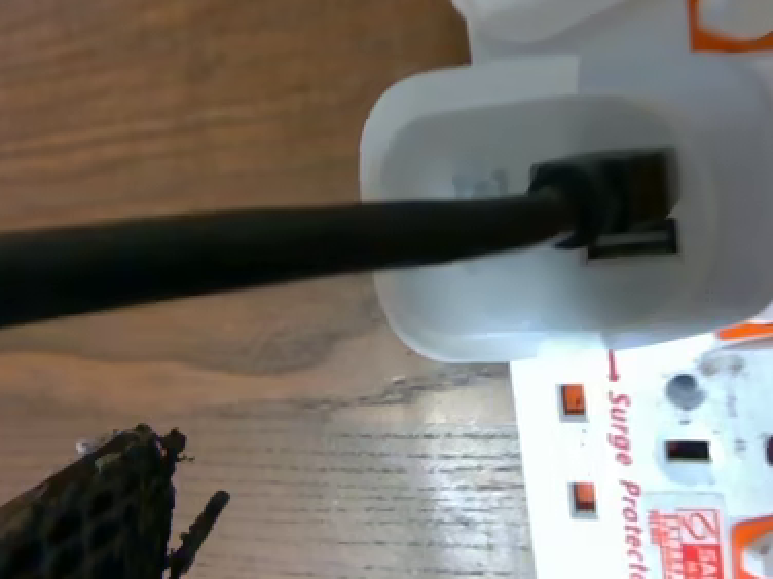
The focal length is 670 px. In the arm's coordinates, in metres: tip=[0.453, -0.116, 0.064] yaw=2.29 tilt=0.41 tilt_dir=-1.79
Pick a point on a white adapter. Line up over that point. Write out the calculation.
White adapter: pixel (599, 302)
Going straight down, the gripper lands at: (536, 366)
Error right in the picture: about 0.016 m
Error up in the picture: about 0.022 m
Picture right, in the arm's axes = (cos(yaw), sin(yaw)) = (cos(2.29), sin(2.29)) = (-0.659, 0.752)
Picture up, in the arm's axes = (-sin(yaw), cos(yaw)) = (-0.752, -0.659)
Move = error right * picture right + error up * picture up = 0.016 * (-0.659, 0.752) + 0.022 * (-0.752, -0.659) = (-0.027, -0.002) m
Goal = tip + move = (0.453, -0.116) + (-0.027, -0.002) = (0.426, -0.118) m
Distance to move = sqrt((-0.027)^2 + (-0.002)^2) = 0.027 m
Already lined up (within 0.02 m)? 0.027 >= 0.02, so no
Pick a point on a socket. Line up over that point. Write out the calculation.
Socket: pixel (730, 452)
Going straight down, the gripper lands at: (536, 366)
Error right in the picture: about 0.039 m
Error up in the picture: about -0.014 m
Picture right, in the arm's axes = (cos(yaw), sin(yaw)) = (cos(2.29), sin(2.29)) = (-0.659, 0.752)
Picture up, in the arm's axes = (-sin(yaw), cos(yaw)) = (-0.752, -0.659)
Move = error right * picture right + error up * picture up = 0.039 * (-0.659, 0.752) + (-0.014) * (-0.752, -0.659) = (-0.015, 0.039) m
Goal = tip + move = (0.453, -0.116) + (-0.015, 0.039) = (0.438, -0.077) m
Distance to move = sqrt((-0.015)^2 + 0.039^2) = 0.042 m
Already lined up (within 0.02 m)? 0.042 >= 0.02, so no
